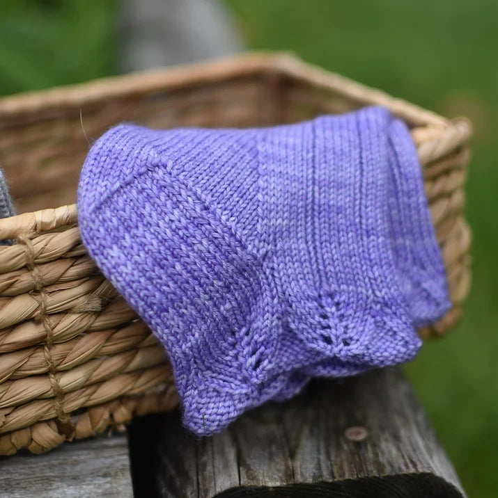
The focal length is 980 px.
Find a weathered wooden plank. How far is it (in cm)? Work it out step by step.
Location: (301, 446)
Opposite edges: (131, 460), (435, 438)
Apparent size = sqrt((435 - 131)^2 + (460 - 438)^2) = 305 px
Physical size: about 9.0 cm
Depth = focal length * physical size / apparent size = 980 * 9.0 / 305 = 28.9 cm
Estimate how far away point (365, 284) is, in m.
0.277
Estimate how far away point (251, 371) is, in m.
0.265
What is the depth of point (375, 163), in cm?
28.7
